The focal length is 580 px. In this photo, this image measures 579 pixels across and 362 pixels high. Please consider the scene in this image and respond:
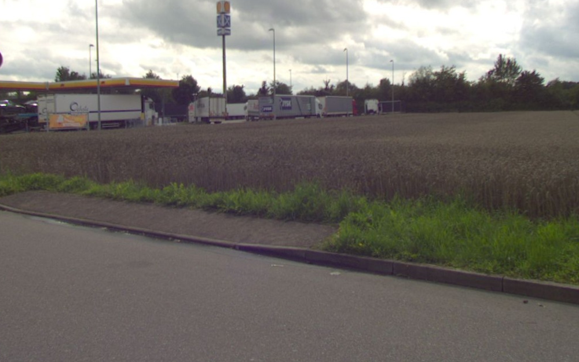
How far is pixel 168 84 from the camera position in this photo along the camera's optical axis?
6871cm

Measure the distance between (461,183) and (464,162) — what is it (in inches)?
25.1

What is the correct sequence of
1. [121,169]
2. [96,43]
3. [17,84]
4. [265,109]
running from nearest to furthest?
1. [121,169]
2. [96,43]
3. [17,84]
4. [265,109]

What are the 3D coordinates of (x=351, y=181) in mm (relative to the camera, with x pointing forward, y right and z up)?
(8173, 830, 0)

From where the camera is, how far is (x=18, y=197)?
1051 centimetres

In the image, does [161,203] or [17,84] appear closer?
[161,203]

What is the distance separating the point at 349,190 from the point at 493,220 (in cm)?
201

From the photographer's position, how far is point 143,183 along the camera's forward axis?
10102 mm

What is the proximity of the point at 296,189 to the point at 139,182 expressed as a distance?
3.71 meters

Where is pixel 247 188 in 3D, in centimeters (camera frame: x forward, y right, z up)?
(926, -68, -11)

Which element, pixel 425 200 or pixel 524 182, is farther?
pixel 425 200

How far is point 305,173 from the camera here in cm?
831

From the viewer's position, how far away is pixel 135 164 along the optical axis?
13094mm

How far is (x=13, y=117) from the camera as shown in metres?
58.7

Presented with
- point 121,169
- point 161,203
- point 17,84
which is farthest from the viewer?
point 17,84

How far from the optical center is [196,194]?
29.9 ft

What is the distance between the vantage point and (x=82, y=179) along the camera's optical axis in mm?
10869

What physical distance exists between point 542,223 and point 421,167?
1.72 metres

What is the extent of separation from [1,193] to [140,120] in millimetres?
58603

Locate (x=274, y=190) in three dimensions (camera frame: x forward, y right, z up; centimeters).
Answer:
(872, -23, -14)

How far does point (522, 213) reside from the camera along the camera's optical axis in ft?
21.7

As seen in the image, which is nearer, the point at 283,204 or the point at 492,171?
the point at 492,171

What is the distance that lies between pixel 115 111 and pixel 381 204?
60513mm
